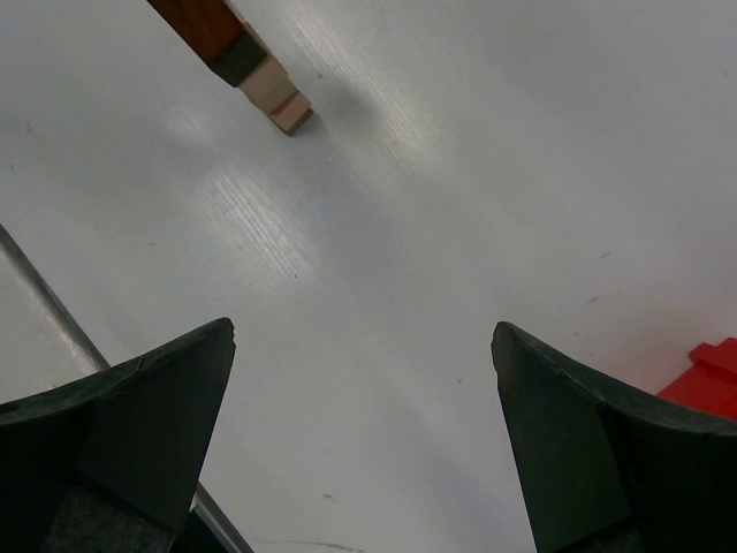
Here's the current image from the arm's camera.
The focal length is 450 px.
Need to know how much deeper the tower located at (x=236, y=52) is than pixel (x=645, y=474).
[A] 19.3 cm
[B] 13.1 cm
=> A
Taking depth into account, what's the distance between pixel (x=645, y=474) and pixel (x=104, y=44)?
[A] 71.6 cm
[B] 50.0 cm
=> B
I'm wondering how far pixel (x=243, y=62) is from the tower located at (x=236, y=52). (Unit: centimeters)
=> 0.9 cm
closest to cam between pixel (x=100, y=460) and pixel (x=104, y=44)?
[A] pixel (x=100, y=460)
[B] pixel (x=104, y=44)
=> A
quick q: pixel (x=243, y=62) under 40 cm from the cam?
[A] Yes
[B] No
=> A
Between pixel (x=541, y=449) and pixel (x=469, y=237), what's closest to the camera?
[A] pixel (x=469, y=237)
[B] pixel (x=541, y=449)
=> B
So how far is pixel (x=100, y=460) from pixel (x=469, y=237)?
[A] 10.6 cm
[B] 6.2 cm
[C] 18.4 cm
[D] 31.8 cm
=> D
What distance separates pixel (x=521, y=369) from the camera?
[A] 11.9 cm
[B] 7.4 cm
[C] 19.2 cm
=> A
